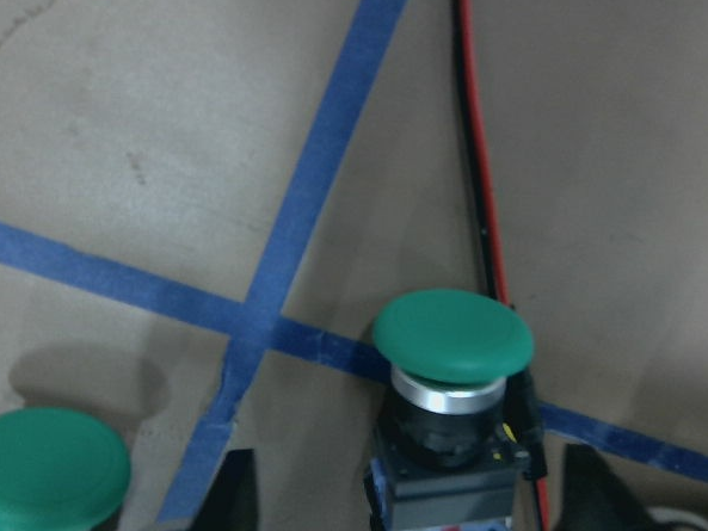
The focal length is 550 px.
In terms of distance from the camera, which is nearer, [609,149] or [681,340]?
[609,149]

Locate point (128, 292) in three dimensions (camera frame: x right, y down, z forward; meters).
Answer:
(-0.057, 0.007, 0.140)

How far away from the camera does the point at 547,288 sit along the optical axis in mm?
160

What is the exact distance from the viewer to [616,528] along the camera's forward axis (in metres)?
0.105

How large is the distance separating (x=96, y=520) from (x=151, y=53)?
10.7cm

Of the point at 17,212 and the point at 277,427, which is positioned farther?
the point at 277,427

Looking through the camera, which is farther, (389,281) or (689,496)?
(689,496)

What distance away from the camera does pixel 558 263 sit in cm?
15.8

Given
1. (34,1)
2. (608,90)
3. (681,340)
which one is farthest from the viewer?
(681,340)

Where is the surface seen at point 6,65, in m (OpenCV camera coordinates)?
(-0.075, -0.043, 0.120)

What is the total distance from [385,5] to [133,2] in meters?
0.056

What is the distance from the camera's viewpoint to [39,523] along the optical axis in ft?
0.394

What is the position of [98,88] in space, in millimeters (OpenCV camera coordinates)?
(-57, -40, 125)

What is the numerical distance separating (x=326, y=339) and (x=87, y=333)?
0.202 ft

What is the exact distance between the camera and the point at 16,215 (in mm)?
130

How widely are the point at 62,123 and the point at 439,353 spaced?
100 mm

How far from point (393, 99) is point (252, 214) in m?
0.045

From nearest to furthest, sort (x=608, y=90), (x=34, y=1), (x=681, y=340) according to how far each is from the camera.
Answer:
(x=34, y=1)
(x=608, y=90)
(x=681, y=340)

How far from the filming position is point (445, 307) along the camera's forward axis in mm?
140

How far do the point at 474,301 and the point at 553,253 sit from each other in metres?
0.031

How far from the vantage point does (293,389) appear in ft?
0.514

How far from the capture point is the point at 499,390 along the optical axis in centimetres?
13.5

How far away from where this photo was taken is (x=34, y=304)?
13.8cm
